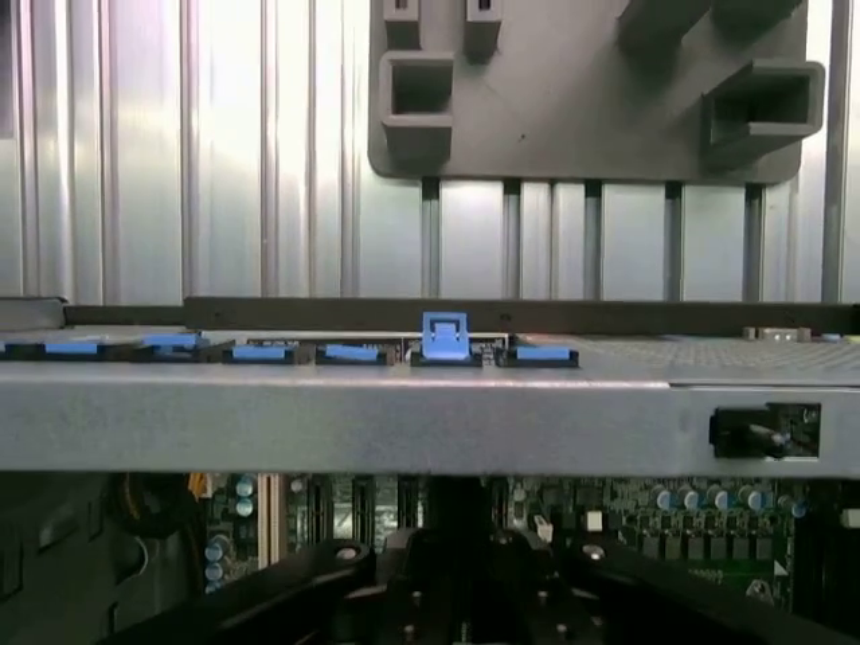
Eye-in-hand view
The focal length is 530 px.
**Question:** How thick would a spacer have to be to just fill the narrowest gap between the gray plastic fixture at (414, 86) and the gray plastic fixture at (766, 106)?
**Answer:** 117 millimetres

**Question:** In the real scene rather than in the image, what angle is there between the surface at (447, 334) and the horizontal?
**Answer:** 63 degrees

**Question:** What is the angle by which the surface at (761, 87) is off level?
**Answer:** 83 degrees

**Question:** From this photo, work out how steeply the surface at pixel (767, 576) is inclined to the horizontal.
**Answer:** 3 degrees

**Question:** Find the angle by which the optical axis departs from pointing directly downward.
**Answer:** 3 degrees

